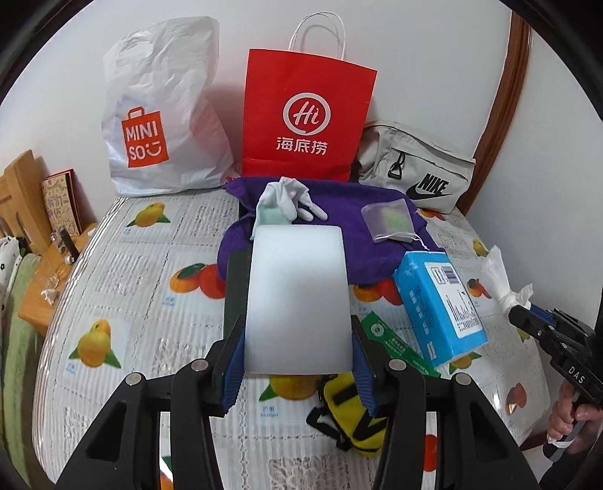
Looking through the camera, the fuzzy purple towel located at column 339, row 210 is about 42 cm away.
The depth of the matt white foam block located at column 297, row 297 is 11 cm.
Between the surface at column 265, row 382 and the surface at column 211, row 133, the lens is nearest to the surface at column 265, row 382.
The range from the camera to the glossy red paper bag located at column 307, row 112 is 35 cm.
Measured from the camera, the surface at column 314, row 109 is 35 cm away.
